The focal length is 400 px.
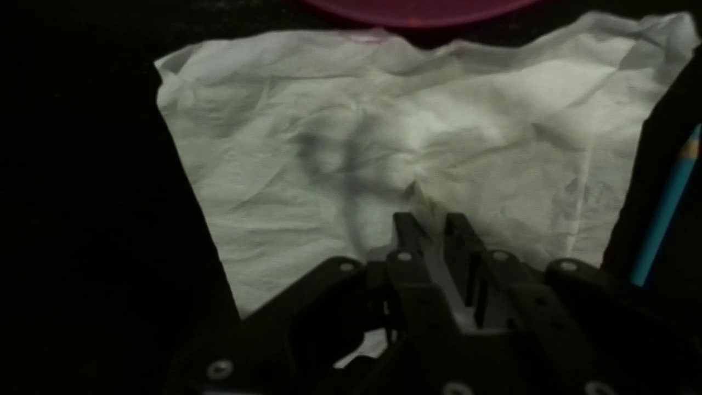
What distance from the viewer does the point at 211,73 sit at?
164 mm

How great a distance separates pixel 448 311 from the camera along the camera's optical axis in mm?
94

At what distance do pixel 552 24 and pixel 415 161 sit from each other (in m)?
0.07

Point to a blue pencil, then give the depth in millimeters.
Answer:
(666,220), 193 millimeters

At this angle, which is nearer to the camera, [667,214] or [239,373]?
[239,373]

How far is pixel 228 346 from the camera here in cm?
8.8

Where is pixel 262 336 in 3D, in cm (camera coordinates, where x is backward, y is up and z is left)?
(-9.1, -3.1, 2.1)

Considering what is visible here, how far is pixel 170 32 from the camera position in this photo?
0.529ft

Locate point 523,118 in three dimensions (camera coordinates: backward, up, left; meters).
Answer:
(-0.169, 0.034, -0.071)

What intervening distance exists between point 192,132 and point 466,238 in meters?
0.13

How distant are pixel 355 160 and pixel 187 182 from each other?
3.29 inches

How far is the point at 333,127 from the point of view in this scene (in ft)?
0.58

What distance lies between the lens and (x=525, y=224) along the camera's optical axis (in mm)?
200

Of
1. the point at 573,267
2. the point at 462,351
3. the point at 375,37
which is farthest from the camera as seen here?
the point at 375,37

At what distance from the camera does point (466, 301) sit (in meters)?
0.14

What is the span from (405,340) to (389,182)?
111 mm

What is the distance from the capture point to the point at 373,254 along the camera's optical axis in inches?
8.33

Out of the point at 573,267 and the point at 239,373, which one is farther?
the point at 573,267
